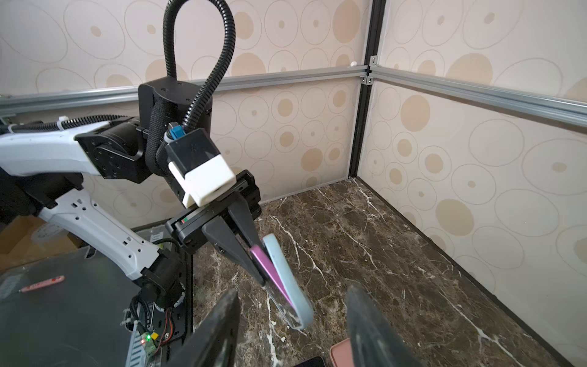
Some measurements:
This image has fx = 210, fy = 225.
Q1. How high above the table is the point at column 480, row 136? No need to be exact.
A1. 13 inches.

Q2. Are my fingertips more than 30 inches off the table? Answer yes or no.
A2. No.

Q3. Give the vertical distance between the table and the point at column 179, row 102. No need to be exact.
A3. 19 inches.

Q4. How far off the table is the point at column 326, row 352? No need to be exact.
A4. 0 inches.

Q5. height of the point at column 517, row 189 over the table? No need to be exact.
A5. 10 inches.

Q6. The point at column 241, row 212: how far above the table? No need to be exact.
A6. 15 inches.

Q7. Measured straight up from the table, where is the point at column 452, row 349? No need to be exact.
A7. 0 inches.

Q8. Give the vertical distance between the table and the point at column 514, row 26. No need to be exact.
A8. 21 inches.

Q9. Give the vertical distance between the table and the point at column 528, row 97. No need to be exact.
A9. 17 inches.

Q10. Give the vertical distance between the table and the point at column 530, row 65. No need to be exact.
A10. 19 inches.

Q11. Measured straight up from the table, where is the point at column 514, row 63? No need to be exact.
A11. 19 inches.

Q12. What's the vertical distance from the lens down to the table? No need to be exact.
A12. 21 inches.

